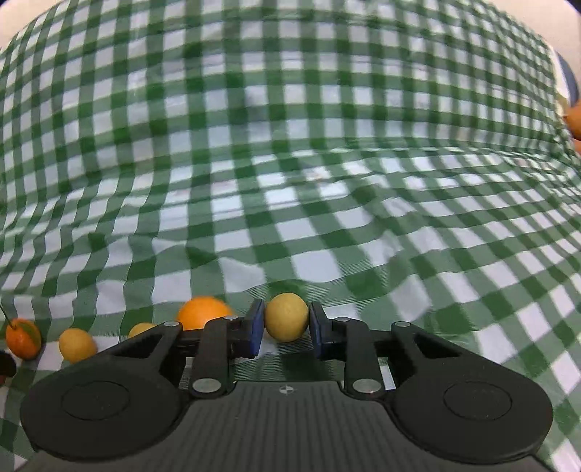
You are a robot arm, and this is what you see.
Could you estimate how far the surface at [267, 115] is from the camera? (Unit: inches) 15.1
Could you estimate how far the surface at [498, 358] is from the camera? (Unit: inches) 5.0
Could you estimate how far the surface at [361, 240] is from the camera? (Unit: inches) 9.3
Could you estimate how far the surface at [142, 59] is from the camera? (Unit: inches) 11.8
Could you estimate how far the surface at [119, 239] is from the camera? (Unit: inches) 9.8
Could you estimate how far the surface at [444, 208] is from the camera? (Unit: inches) 10.9
